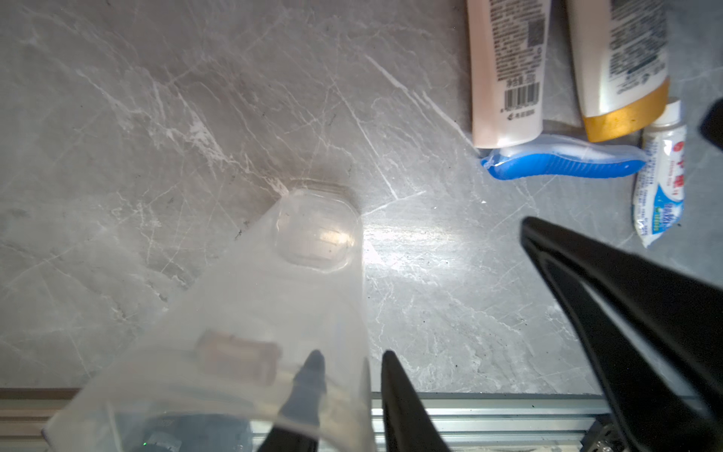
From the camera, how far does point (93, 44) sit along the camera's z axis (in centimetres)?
14.0

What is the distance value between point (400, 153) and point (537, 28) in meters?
0.089

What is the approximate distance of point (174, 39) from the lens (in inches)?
5.54

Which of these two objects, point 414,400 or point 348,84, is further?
point 348,84

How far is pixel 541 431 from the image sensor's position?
310 mm

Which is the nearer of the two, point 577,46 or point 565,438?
point 577,46

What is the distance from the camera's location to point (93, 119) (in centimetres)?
15.4

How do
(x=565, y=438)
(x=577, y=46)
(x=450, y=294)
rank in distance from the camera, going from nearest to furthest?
(x=577, y=46)
(x=450, y=294)
(x=565, y=438)

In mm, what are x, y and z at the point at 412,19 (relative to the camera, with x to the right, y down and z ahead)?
(33, -108, 143)

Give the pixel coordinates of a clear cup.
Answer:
[273,293]

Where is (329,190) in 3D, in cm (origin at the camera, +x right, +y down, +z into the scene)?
(-1.7, -2.1, 17.9)

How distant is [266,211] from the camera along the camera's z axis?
18.2cm

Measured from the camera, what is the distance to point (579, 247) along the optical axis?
0.251 ft

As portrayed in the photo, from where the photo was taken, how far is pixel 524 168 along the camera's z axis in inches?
6.51

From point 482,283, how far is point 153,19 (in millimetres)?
279

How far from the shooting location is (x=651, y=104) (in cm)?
14.5

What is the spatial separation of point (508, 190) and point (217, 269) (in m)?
0.229

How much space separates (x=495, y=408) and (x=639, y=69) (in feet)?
1.033
